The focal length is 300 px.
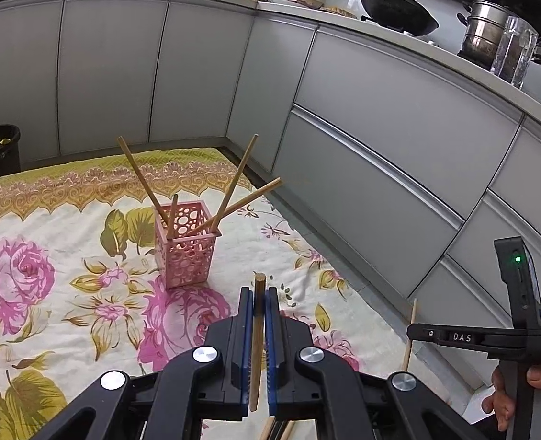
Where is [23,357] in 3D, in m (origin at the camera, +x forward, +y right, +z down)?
(0.238, -0.304, 0.170)

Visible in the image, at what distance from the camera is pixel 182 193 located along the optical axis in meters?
0.593

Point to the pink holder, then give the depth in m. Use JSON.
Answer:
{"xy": [187, 249], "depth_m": 0.377}

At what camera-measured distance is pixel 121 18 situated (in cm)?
78.2

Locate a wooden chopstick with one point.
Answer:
(257,333)

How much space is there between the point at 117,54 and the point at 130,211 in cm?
77.1

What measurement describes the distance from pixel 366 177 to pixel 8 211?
3.101ft

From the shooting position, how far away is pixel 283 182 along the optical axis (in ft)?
3.952

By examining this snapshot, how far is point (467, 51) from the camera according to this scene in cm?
69.4

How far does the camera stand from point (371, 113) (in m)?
0.825

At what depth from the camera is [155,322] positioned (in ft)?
1.172

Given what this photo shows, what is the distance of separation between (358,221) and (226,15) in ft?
3.255

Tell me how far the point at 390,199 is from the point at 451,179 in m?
0.209

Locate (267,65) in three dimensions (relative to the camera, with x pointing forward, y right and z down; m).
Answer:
(1.119, -0.007, -0.646)

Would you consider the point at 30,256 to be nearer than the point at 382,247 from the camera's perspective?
Yes

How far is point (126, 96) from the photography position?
1007 mm

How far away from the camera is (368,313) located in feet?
1.534

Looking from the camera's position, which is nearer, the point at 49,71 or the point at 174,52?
the point at 49,71

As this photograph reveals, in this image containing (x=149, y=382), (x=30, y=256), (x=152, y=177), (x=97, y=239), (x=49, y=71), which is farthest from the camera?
(x=49, y=71)
